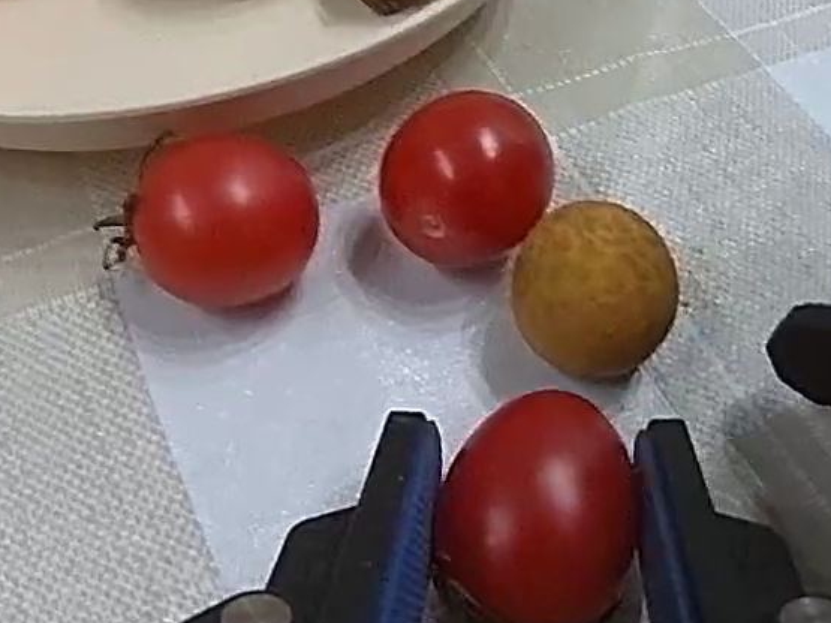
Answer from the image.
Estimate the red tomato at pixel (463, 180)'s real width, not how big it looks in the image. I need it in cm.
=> 3.2 cm
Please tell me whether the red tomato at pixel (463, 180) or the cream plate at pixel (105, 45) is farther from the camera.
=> The cream plate
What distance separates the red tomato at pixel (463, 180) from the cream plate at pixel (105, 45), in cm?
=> 10.7 cm
